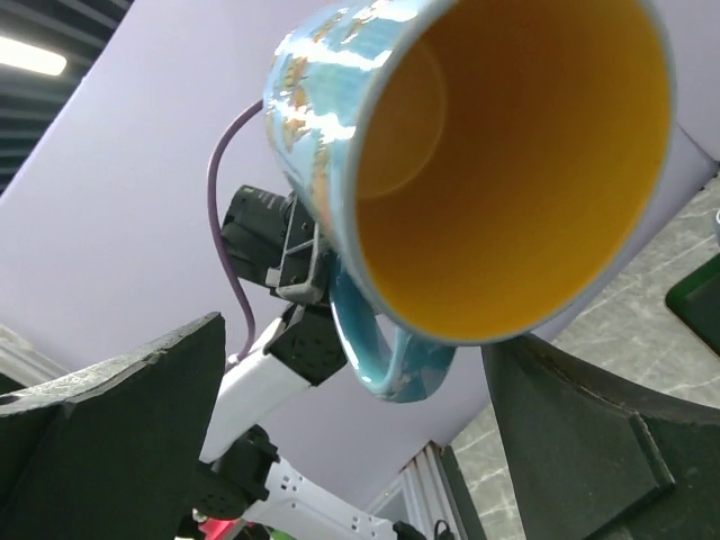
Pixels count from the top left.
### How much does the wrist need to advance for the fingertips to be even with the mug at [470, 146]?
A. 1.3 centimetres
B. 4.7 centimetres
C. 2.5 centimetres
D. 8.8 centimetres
B

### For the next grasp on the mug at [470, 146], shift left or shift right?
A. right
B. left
A

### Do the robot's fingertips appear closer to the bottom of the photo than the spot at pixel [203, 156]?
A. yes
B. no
A

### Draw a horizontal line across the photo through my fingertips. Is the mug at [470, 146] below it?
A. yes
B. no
B

